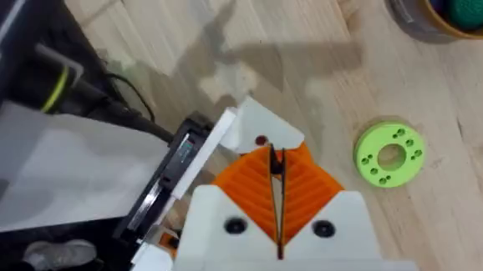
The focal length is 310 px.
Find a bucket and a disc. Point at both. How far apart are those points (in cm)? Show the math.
Bucket: at (455, 19), depth ≈ 31.6 cm
Disc: at (388, 154), depth ≈ 40.8 cm
Gap in the image plane ≈ 14.7 cm
Depth gap = 40.8 − 31.6 = 9.2 cm
Distance = √(gap in the image plane² + depth gap²) = √(14.7² + 9.2²) = 17.3 cm
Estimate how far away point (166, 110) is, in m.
0.392
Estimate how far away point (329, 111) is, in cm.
39.5
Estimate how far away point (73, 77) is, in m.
0.108
